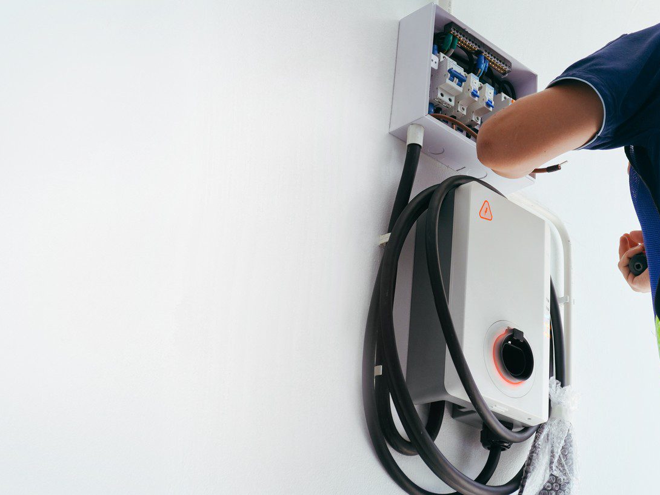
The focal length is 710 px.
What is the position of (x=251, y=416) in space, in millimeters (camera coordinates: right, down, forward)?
(-131, 282, 1189)

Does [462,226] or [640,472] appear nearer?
[462,226]

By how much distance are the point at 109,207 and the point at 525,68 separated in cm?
115

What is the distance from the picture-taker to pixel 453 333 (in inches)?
50.8

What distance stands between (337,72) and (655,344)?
4.21ft

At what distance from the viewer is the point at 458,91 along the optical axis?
1617 mm

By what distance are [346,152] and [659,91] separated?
705 mm

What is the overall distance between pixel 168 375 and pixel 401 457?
515 mm

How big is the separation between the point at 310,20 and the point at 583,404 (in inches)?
45.8

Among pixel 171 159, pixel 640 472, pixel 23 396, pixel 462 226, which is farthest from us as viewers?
pixel 640 472

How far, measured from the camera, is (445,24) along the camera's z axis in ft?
5.51

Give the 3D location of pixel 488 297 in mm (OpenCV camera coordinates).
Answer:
(328, 104, 1443)

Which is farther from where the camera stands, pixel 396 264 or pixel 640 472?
pixel 640 472

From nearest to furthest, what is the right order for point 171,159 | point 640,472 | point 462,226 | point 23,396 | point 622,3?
point 23,396, point 171,159, point 462,226, point 640,472, point 622,3

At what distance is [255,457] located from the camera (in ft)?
3.85

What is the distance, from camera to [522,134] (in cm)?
96

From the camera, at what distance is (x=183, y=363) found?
1150 millimetres

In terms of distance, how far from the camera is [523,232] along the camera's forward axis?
1.56m

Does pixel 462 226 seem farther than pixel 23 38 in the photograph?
Yes

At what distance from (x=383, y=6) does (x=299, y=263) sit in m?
0.75

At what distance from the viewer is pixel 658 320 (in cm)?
94

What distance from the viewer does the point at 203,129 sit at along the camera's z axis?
1.30 meters

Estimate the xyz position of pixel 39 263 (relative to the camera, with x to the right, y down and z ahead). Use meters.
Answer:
(-0.42, 0.02, 1.06)
